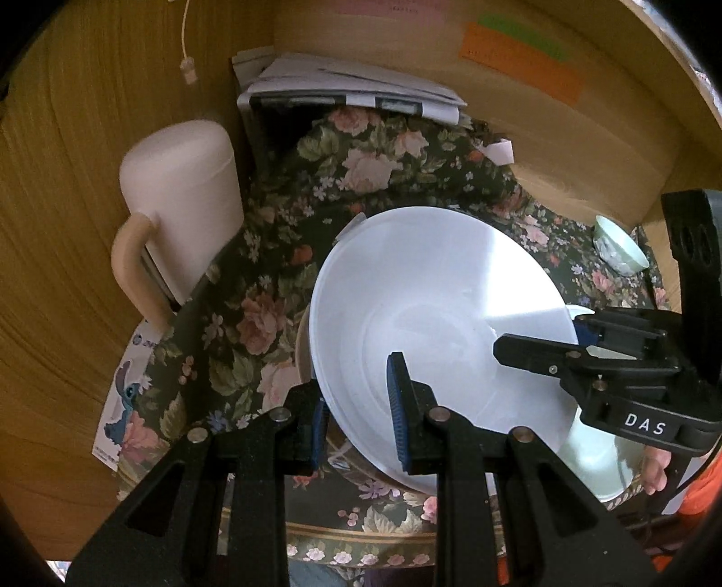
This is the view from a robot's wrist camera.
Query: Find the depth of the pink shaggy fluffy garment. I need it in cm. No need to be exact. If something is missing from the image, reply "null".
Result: null
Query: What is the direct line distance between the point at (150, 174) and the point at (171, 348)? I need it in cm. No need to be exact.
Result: My estimate is 10 cm.
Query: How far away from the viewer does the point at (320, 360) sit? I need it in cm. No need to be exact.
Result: Maybe 10 cm.
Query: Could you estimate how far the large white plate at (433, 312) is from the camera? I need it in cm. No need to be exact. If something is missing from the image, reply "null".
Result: 15 cm or so.
